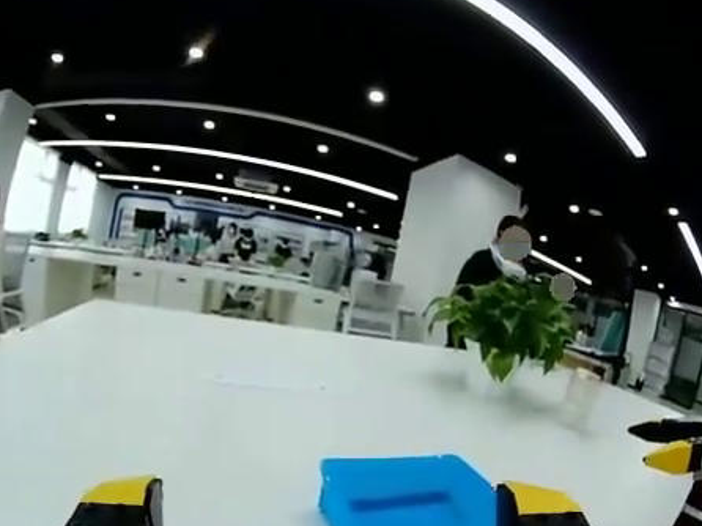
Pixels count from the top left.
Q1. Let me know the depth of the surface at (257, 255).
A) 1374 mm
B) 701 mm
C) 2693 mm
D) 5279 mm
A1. D

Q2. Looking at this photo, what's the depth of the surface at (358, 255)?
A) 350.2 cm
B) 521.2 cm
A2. B

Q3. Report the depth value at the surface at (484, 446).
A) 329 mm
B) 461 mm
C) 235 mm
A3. B

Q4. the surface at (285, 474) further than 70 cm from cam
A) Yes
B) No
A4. B

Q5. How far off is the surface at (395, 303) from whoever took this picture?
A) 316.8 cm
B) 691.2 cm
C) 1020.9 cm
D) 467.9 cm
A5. A

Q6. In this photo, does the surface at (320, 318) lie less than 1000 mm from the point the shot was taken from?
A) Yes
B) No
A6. B

